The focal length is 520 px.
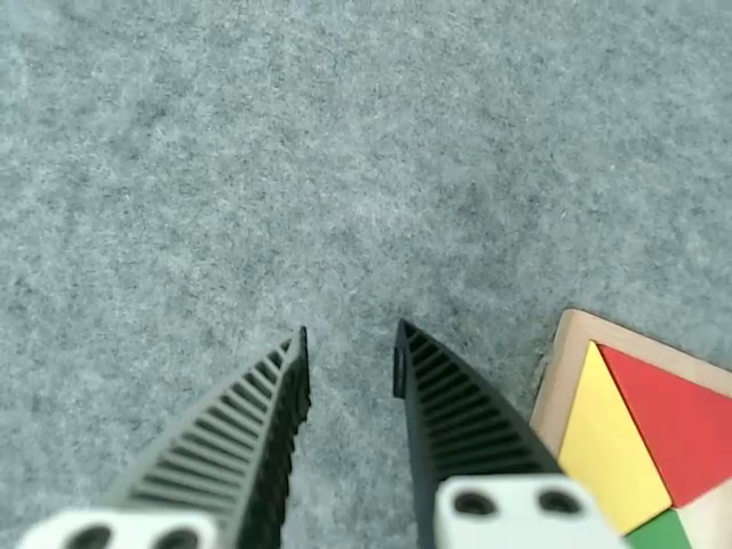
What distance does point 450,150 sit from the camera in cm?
21.8

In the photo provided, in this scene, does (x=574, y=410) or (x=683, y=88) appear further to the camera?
(x=683, y=88)

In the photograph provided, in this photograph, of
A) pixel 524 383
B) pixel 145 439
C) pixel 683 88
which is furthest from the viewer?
pixel 683 88

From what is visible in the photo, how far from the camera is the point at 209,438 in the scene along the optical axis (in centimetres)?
9.1

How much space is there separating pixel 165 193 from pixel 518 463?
0.521ft

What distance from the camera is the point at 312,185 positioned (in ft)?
0.67

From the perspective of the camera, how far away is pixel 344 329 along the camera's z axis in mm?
195

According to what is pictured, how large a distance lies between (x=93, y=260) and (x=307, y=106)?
0.329 ft

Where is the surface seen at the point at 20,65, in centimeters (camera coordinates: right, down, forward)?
(-12.9, -7.9, 19.4)

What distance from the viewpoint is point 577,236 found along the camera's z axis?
0.22 meters

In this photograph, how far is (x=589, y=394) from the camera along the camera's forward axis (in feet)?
0.65

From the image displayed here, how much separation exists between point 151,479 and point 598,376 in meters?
0.17

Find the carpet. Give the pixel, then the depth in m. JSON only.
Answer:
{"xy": [230, 138], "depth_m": 0.202}

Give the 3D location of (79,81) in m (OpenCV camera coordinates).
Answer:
(-0.108, -0.074, 0.196)

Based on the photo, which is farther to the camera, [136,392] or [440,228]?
[440,228]

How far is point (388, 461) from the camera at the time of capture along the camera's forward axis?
0.19 meters

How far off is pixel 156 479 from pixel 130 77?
17.1cm

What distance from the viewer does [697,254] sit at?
229 mm
